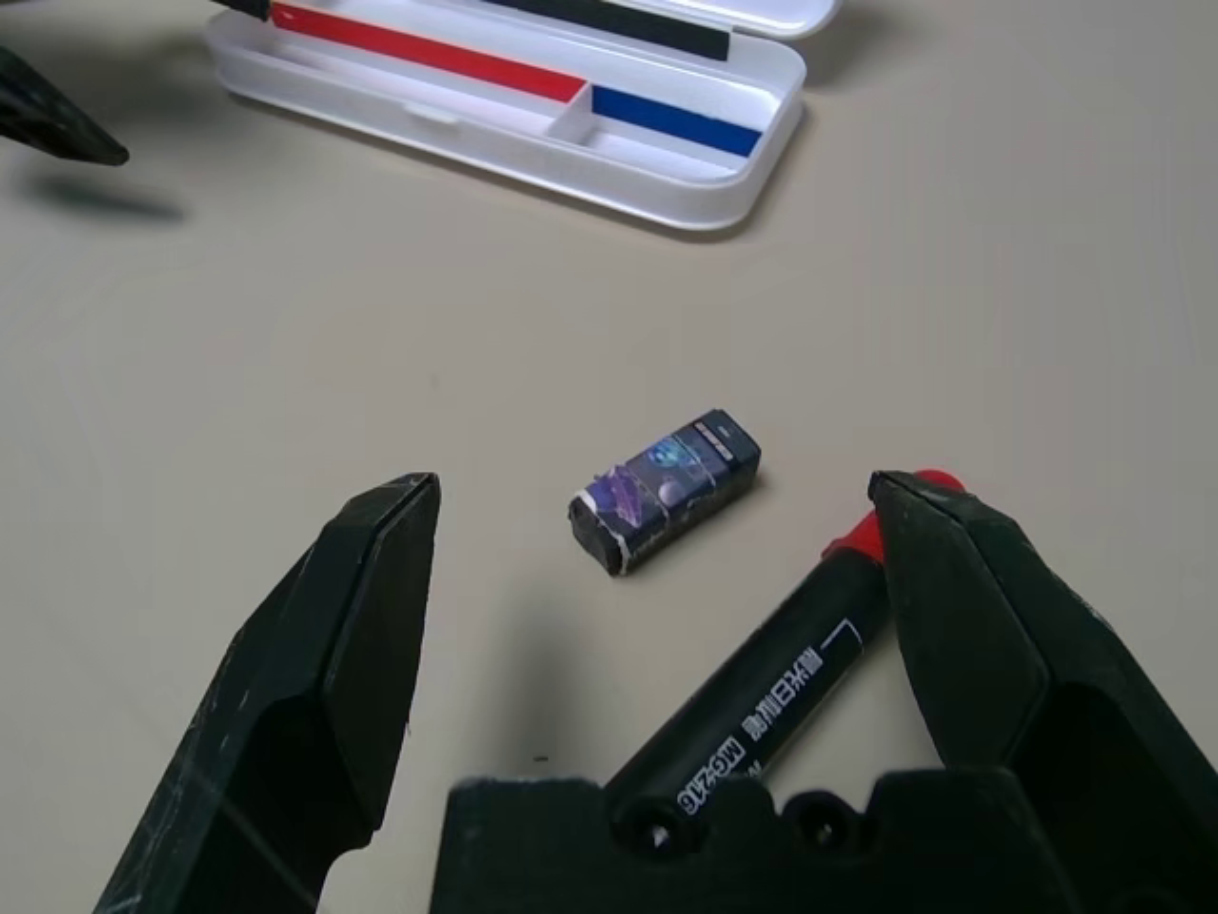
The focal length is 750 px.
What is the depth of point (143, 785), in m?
0.14
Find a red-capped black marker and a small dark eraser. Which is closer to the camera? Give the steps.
Red-capped black marker: pixel (737, 722), depth ≈ 13.6 cm
Small dark eraser: pixel (670, 486), depth ≈ 16.2 cm
Compare the depths: 13.6 < 16.2
Closer: red-capped black marker
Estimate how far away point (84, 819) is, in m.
0.14
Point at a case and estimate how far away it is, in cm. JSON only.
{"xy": [657, 115], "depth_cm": 26.3}
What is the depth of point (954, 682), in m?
0.09
